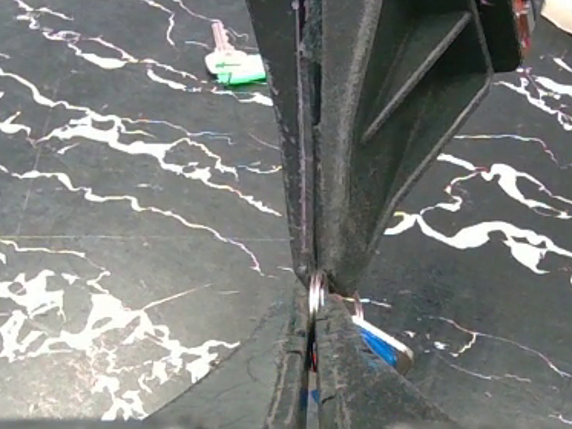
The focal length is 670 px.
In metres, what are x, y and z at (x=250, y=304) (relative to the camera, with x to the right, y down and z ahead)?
(-0.015, 0.039, 0.293)

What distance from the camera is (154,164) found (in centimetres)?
34.5

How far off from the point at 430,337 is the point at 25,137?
23.2 cm

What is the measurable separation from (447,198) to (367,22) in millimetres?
206

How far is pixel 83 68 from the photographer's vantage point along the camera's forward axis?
0.393 meters

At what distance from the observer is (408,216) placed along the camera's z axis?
32.6cm

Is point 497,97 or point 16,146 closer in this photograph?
point 16,146

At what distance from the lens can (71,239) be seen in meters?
0.315

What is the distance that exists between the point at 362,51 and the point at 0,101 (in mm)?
289

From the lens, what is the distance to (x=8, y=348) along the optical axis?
0.279 meters

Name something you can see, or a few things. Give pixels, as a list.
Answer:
- blue key (378, 340)
- keyring (316, 293)

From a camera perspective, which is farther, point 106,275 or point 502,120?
point 502,120

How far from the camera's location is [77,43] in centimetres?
40.7

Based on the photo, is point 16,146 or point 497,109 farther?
point 497,109

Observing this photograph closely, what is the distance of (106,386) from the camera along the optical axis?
10.56 inches

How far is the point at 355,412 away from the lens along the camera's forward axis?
0.078 m

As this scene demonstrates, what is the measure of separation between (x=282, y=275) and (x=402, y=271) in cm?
5.5

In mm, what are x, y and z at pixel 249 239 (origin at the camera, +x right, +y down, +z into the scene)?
(-17, 12, 316)
